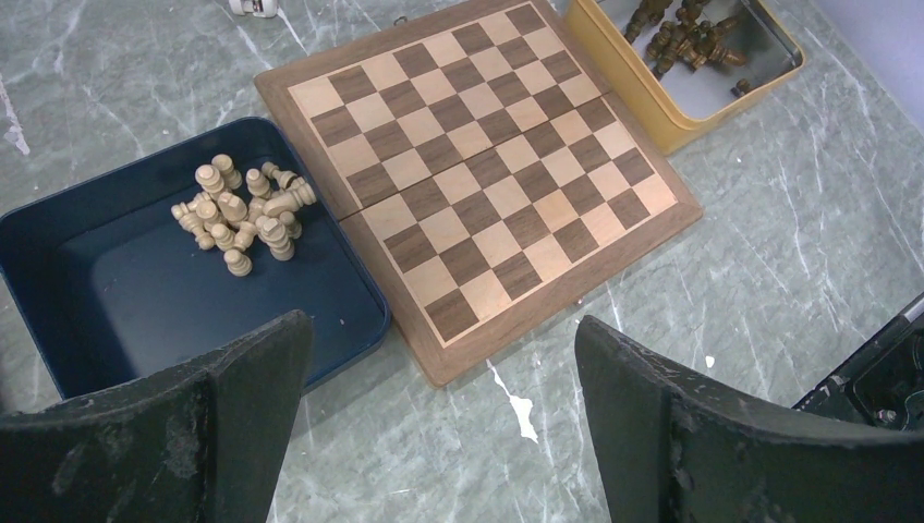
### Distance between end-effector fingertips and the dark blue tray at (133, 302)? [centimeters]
The dark blue tray is 29.2 cm away.

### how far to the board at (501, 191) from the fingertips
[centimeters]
It's 25.5 cm.

